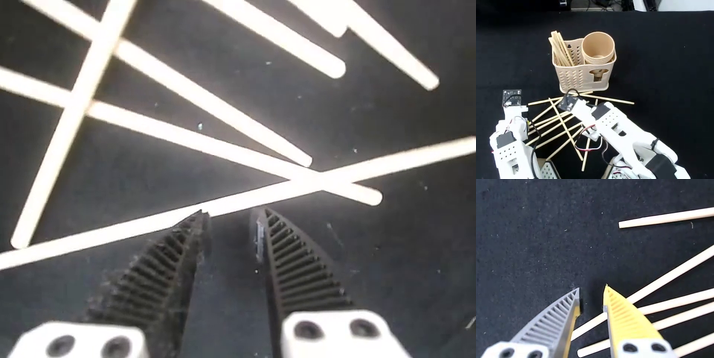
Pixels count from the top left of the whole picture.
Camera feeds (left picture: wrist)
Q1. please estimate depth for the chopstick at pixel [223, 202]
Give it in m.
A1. 0.131 metres

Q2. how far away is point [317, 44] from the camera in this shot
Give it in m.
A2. 0.109 metres

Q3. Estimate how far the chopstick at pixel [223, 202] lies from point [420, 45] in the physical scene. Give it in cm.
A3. 8.6 centimetres

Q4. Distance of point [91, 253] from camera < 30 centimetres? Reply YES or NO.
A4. YES

